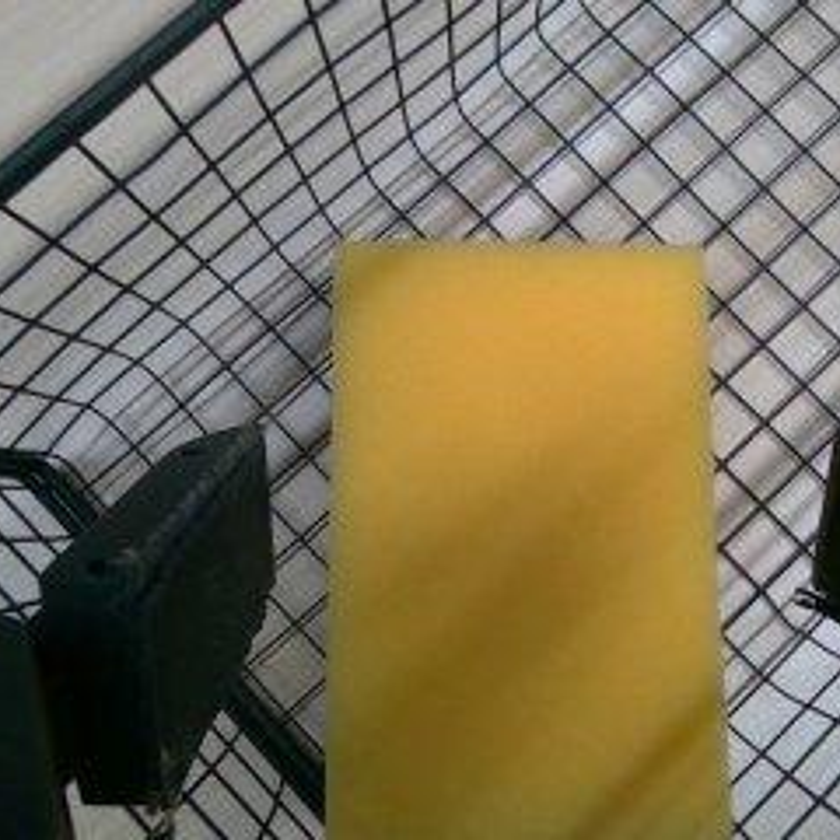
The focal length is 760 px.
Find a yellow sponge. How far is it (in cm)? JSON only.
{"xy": [526, 708], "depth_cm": 12.6}
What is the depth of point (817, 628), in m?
0.165
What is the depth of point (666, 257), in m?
0.140
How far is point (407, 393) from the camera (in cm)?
13.3
